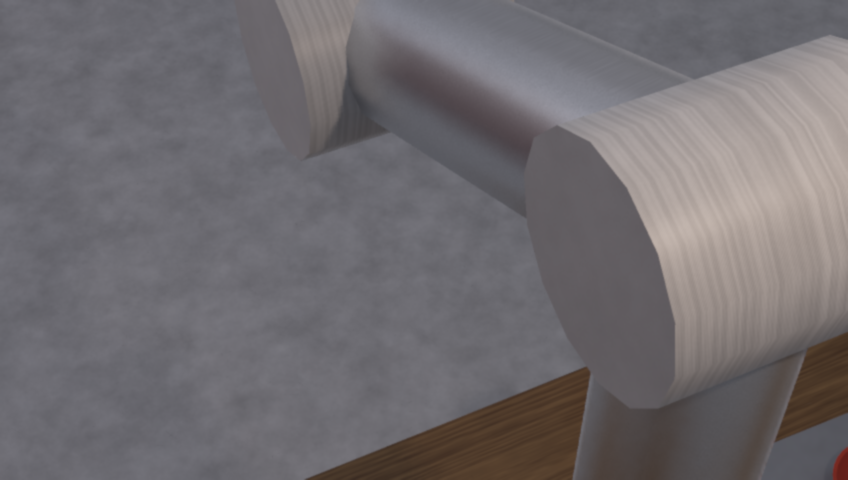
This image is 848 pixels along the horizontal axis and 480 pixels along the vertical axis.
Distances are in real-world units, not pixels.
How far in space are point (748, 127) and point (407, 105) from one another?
20.1cm

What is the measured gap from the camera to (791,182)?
18.75 inches

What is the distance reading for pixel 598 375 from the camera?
53.9 cm

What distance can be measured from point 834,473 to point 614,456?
1.947 ft

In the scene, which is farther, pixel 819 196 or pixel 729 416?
pixel 729 416

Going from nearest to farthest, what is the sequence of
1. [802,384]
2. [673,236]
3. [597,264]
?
[673,236]
[597,264]
[802,384]

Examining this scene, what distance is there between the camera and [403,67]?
2.116ft

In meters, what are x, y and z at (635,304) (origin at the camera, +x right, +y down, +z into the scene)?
(0.072, 0.022, 0.487)

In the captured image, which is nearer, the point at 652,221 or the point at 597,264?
the point at 652,221

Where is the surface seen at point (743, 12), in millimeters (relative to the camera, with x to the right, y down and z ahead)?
(589, -420, 2629)

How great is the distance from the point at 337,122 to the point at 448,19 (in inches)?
3.75

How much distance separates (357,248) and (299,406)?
0.313 metres

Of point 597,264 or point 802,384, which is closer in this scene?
point 597,264

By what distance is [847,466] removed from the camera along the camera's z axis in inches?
45.38

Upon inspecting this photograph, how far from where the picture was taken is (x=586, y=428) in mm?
622

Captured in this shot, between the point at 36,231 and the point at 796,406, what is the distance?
4.620ft

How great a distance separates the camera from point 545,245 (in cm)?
54.6

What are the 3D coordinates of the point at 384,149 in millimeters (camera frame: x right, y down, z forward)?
(-66, -151, 2382)

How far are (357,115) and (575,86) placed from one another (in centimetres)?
17.5

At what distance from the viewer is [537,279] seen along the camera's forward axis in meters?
2.182

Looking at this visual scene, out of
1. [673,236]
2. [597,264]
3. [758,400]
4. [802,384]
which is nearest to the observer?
[673,236]

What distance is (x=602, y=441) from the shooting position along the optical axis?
0.606m

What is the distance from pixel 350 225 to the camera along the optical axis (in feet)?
7.422
